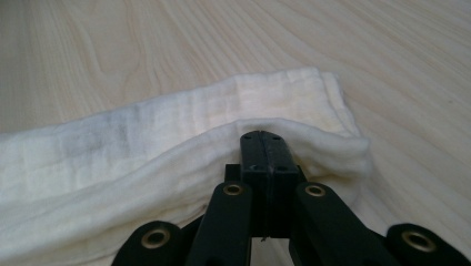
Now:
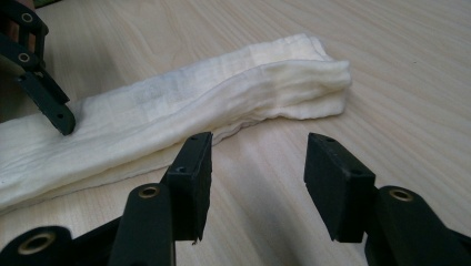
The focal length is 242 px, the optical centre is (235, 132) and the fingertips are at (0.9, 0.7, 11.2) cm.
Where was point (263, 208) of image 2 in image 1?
out of view
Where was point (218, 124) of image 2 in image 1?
[166, 207]
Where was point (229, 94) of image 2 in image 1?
[182, 169]
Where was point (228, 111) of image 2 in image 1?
[179, 193]
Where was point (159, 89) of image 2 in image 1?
[100, 136]
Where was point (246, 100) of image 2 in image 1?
[208, 177]
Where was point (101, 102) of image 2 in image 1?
[14, 147]
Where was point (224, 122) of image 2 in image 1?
[176, 205]
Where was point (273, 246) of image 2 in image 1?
out of view
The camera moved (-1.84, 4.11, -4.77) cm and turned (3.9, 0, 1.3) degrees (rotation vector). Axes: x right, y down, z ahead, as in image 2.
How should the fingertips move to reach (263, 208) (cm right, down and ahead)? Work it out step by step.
Same point in image 1: out of view, so can't triangulate
Estimated depth ≈ 12.7 cm
Right of the camera = (x − centre x) × depth / focal length = (263 − 235) × 12.7 / 242 = 1.5 cm
Down from the camera = (y − centre y) × depth / focal length = (208 − 132) × 12.7 / 242 = 4.0 cm
From the fingertips = (right, down, depth) − fingertips = (1.5, 4.0, 12.7) − (0.9, 0.7, 11.2) = (0.6, 3.3, 1.5) cm
Would closing now pinch that exact spot? no
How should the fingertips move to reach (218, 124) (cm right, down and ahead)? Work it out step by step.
Same point in image 1: (166, 207)
Lens distortion: small
Corrected for the turn = (166, 207) rotated by (-3.9, 0, -1.3) degrees = (166, 227)
Shift in y = 227 − 124 = 103 px
Pixels from centre = 227 − 132 = 95 px
Depth = (focal length × move down − pixels from centre × move ahead) / shift = (242 × 4.11 − 95 × (-4.77)) / 103 = (994.62 − (-453.15)) / 103 = 1447.77 / 103 = 14.1 cm
Right of the camera = (x − centre x) × depth / focal length = (218 − 235) × 14.1 / 242 = -1.0 cm
Down from the camera = (y − centre y) × depth / focal length = (124 − 132) × 14.1 / 242 = -0.5 cm
From the fingertips = (right, down, depth) − fingertips = (-1.0, -0.5, 14.1) − (0.9, 0.7, 11.2) = (-1.9, -1.2, 2.9) cm
Would closing now pinch that exact spot? no
